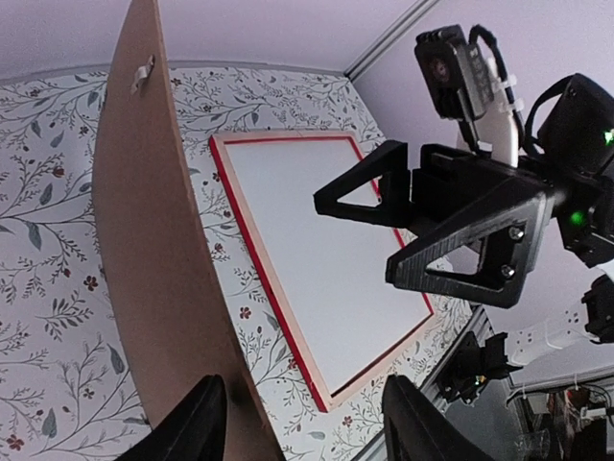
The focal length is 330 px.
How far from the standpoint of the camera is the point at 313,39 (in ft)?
2.14

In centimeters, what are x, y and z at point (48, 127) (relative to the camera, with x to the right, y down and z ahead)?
(-34.6, -13.3, 33.5)

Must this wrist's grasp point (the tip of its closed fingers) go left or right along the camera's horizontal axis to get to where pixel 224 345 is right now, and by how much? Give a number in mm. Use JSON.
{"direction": "left", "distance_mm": 24}

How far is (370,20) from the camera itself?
66.2 centimetres

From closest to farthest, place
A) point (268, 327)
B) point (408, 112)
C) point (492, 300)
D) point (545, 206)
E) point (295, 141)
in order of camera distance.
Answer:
1. point (545, 206)
2. point (492, 300)
3. point (268, 327)
4. point (295, 141)
5. point (408, 112)

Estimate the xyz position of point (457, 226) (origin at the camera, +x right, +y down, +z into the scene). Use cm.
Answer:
(6.7, 0.0, 13.3)

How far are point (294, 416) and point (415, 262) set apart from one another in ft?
1.15

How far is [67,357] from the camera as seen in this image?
26.4 cm

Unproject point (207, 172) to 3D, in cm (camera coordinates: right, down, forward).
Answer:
(-14.1, -7.8, 46.0)

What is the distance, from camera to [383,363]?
1.607ft

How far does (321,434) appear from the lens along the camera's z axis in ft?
1.29

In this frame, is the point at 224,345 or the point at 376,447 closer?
the point at 224,345

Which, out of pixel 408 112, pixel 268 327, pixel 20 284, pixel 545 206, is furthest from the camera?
pixel 408 112

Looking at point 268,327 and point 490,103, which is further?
point 268,327

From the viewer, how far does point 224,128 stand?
1.678 feet

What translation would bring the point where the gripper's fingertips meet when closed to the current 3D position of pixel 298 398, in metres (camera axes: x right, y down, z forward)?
(-0.008, 0.181, 0.307)

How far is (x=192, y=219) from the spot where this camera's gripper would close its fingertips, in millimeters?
65

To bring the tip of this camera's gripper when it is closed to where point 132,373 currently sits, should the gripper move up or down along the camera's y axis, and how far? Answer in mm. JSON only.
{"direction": "down", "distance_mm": 97}

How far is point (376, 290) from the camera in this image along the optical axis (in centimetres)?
56.3

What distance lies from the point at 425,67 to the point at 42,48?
1.654ft

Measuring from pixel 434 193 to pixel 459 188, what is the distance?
26mm

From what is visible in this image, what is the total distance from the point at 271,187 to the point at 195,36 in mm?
303

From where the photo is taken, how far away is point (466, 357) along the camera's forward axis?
0.60 metres

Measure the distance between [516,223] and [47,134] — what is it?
19.66 inches

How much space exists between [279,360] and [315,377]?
0.05 m

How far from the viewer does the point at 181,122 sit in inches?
18.36

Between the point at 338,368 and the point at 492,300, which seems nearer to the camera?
the point at 492,300
